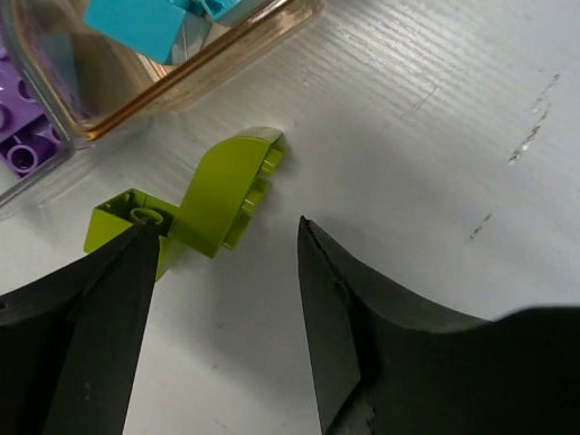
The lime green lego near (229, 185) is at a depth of 0.151 m.
